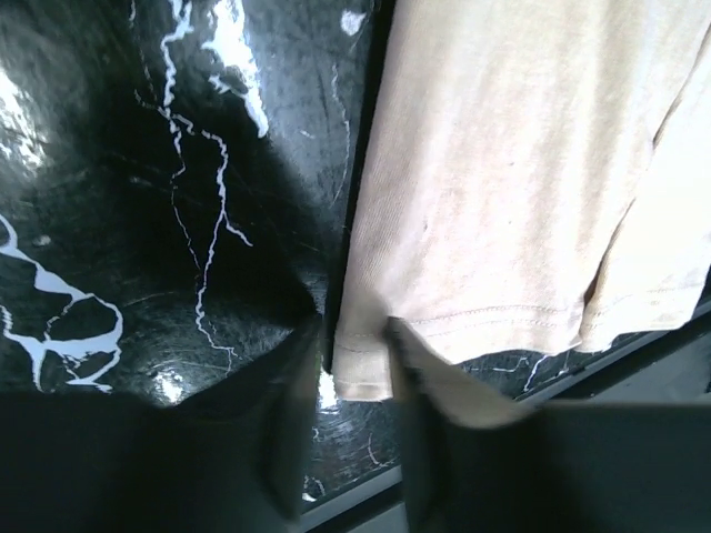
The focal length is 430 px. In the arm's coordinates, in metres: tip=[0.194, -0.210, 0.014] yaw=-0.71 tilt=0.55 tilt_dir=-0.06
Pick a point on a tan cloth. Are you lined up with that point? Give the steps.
Tan cloth: pixel (539, 158)
Going straight down, the gripper lands at: (351, 326)
Error right in the image ≈ 0.071 m
Error up in the image ≈ 0.051 m
Image right, in the arm's axes = (cos(yaw), sin(yaw)) = (cos(-0.71), sin(-0.71)) = (0.758, -0.652)
Image up, in the arm's axes = (-sin(yaw), cos(yaw)) = (0.652, 0.758)
Move = error right × image right + error up × image up = 0.071 × (0.758, -0.652) + 0.051 × (0.652, 0.758) = (0.087, -0.008) m
Goal = tip + move = (0.194, -0.210) + (0.087, -0.008) = (0.281, -0.218) m
Distance to move = √(0.087² + (-0.008)²) = 0.087 m
Lined up (within 0.02 m)? 0.087 ≥ 0.02, so no
